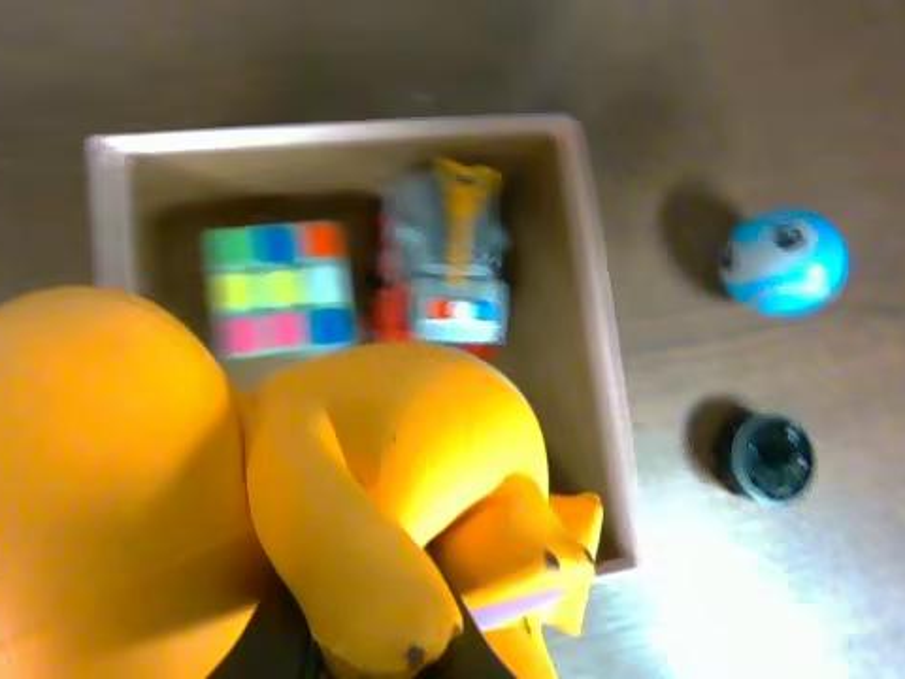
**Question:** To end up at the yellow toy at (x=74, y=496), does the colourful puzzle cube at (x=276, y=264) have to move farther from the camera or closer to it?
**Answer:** closer

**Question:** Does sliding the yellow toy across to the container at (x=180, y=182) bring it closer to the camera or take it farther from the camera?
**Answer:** farther

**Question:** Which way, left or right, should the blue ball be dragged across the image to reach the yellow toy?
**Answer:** left

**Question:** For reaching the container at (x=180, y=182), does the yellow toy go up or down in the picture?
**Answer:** up

